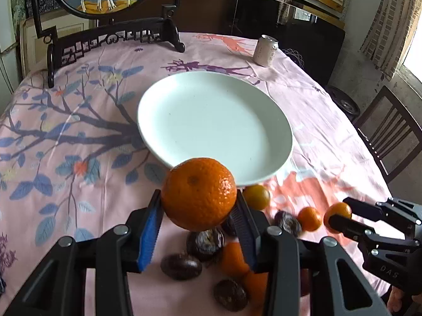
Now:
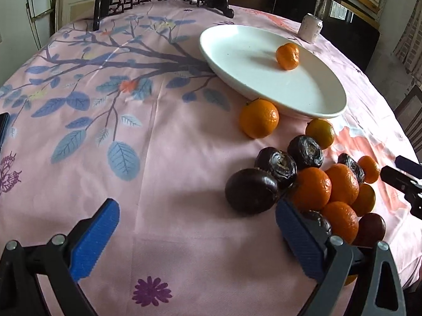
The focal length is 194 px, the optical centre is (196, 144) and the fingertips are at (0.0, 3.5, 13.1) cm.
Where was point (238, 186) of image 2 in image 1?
[168, 268]
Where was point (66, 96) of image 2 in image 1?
[33, 179]
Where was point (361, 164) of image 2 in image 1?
[300, 217]
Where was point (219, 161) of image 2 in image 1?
[159, 238]
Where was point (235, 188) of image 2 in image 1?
[166, 268]
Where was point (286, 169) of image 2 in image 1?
[211, 244]
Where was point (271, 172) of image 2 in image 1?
[196, 252]
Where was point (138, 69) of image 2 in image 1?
[88, 145]
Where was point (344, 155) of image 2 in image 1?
[280, 214]
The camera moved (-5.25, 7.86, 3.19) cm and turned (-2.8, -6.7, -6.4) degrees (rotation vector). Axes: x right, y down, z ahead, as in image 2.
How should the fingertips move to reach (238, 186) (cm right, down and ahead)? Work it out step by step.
Match in image 1: (168, 268)
Lens distortion: too large to triangulate
Depth by eye ≈ 13.4 cm
Right of the camera = (x - centre x) × depth / focal length = (238 - 196) × 13.4 / 194 = 2.9 cm
Down from the camera = (y - centre y) × depth / focal length = (186 - 144) × 13.4 / 194 = 2.9 cm
From the fingertips = (right, down, depth) - fingertips = (2.9, 2.9, 13.4) - (0.0, 3.5, 13.1) = (2.9, -0.6, 0.3) cm
Between the fingers? maybe
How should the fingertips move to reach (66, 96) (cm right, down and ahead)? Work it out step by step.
Match in image 1: (33, 179)
Lens distortion: too large to triangulate
Depth by eye ≈ 20.8 cm
Right of the camera ≈ -17.3 cm
Down from the camera ≈ -6.4 cm
From the fingertips = (right, down, depth) - fingertips = (-17.3, -6.4, 20.8) - (0.0, 3.5, 13.1) = (-17.3, -9.9, 7.7) cm
Between the fingers? no
